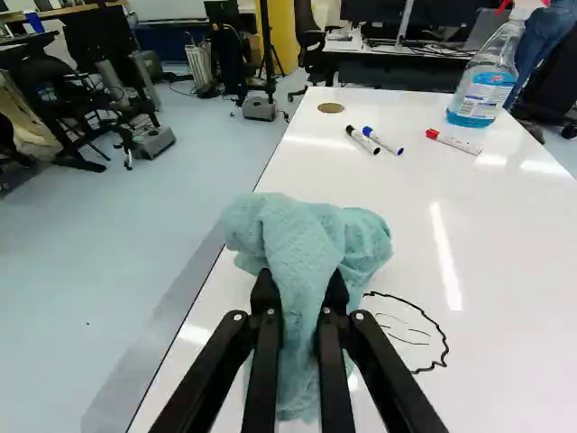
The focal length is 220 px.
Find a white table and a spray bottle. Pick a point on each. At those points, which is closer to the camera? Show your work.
White table: at (505, 262), depth ≈ 27.7 cm
Spray bottle: at (485, 86), depth ≈ 47.2 cm
Comparison: 27.7 < 47.2
Closer to the camera: white table
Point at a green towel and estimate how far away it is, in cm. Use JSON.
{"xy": [306, 244], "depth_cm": 14.5}
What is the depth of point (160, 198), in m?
1.540
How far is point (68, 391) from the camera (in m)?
0.783
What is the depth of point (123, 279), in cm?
111.0
